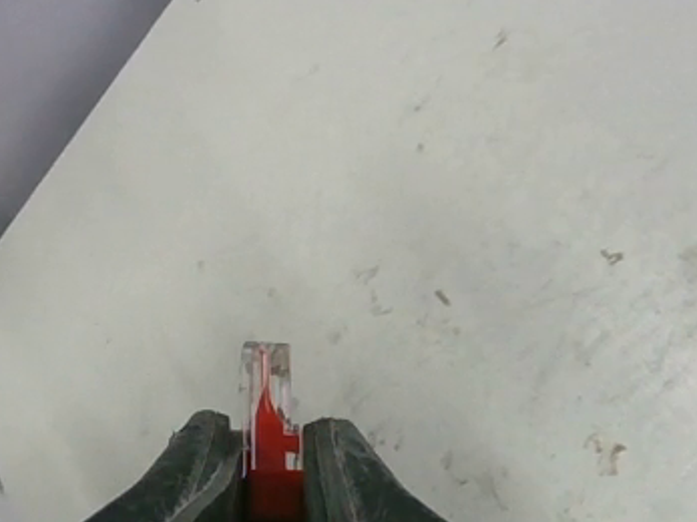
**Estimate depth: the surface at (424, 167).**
About 51.8 centimetres

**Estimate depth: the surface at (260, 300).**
About 55.8 centimetres

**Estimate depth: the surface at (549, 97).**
About 48.5 centimetres

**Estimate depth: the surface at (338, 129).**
About 56.9 centimetres

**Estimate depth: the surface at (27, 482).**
About 63.2 centimetres

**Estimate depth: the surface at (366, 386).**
About 48.9 centimetres

